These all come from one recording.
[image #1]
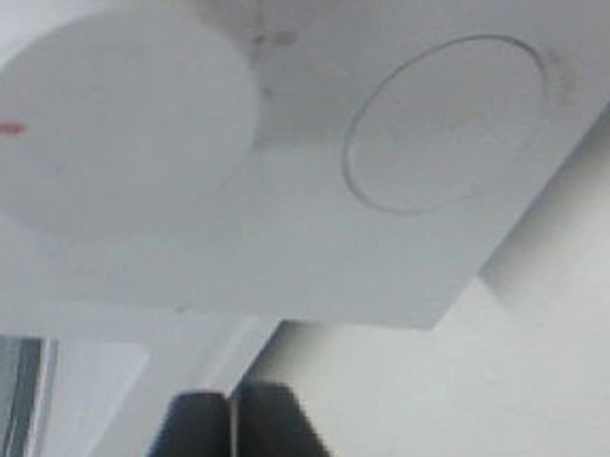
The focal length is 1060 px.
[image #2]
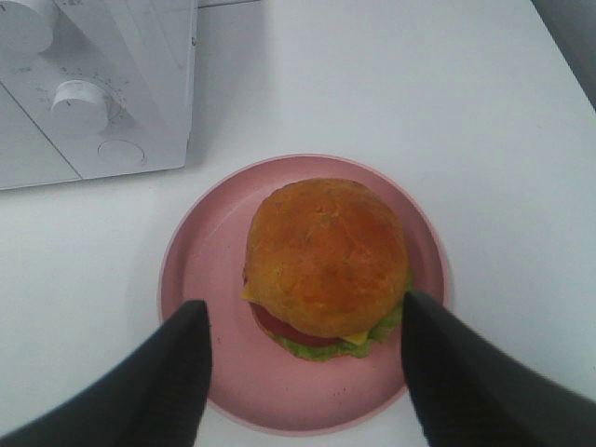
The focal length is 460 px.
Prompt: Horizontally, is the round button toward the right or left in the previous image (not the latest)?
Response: right

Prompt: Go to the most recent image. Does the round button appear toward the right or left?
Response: left

